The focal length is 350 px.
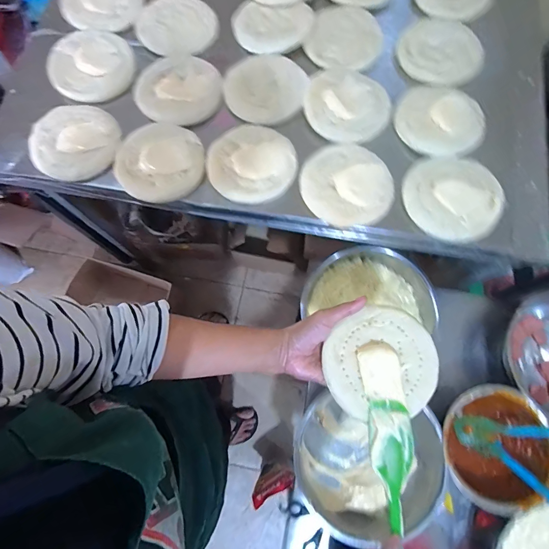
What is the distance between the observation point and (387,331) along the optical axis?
1.504 ft

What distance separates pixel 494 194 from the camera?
21.69 inches

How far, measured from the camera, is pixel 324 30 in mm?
660

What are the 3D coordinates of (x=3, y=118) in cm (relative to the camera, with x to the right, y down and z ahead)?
(-50.4, -28.9, 65.2)

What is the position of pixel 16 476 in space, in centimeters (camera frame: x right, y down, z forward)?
(-13.0, 10.2, 17.7)

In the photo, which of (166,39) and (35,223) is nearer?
(166,39)

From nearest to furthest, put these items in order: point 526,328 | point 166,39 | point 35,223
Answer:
point 166,39, point 526,328, point 35,223

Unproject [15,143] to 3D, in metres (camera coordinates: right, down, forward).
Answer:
(-0.461, -0.233, 0.625)

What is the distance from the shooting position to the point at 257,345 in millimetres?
431

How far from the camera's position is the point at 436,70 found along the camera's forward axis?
64.0cm

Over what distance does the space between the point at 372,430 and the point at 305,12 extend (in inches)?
29.48

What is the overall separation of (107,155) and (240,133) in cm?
22.1

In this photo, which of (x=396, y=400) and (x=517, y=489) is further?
(x=517, y=489)

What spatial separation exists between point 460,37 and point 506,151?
9.39 inches

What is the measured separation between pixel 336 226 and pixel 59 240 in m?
1.284

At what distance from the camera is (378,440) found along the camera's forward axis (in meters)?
0.415

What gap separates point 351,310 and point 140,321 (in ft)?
0.817

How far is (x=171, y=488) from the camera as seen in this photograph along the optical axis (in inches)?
12.83

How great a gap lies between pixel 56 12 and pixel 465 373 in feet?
3.641

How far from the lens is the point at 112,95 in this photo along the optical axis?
63.7 cm

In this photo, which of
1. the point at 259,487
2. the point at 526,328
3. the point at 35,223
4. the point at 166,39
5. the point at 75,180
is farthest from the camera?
the point at 35,223

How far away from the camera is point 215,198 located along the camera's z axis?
1.884 ft

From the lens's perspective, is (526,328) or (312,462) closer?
(312,462)
